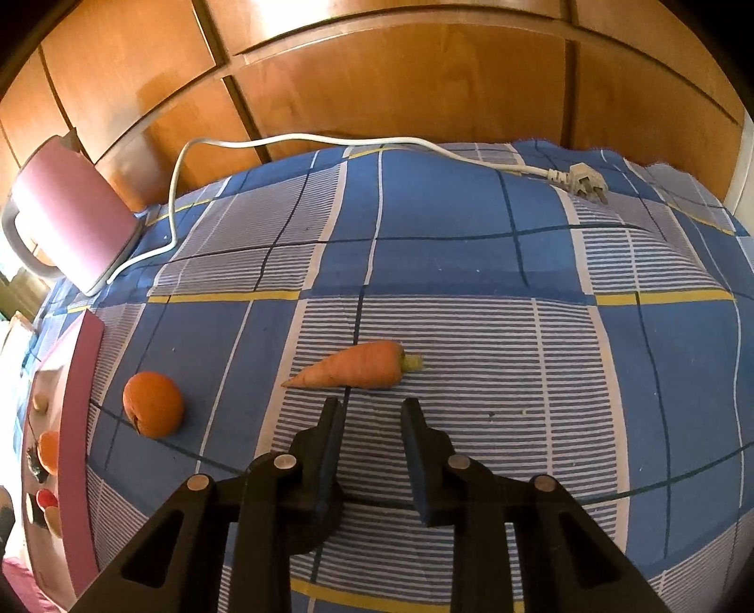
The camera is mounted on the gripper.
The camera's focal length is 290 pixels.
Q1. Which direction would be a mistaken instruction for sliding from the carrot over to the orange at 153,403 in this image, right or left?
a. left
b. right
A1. b. right

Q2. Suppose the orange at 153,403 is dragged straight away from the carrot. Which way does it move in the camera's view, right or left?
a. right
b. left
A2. b. left

